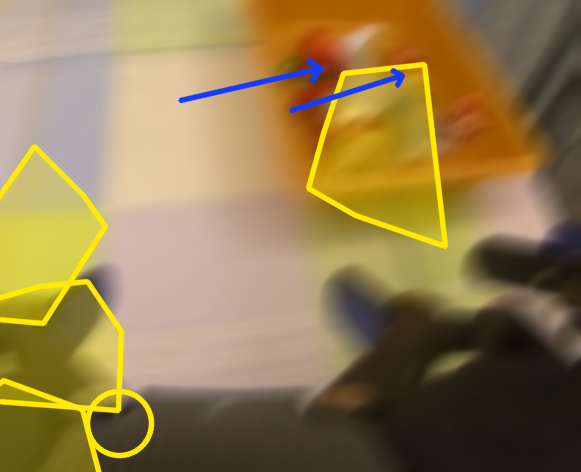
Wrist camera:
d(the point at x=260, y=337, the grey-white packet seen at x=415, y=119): 222 mm
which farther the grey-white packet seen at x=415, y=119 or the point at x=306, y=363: the grey-white packet seen at x=415, y=119
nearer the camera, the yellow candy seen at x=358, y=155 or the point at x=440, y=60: the yellow candy seen at x=358, y=155
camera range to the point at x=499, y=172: 286 mm
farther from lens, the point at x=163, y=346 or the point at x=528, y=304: the point at x=528, y=304
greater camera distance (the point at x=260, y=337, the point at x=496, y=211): the point at x=496, y=211
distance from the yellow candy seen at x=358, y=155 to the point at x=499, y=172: 110 mm
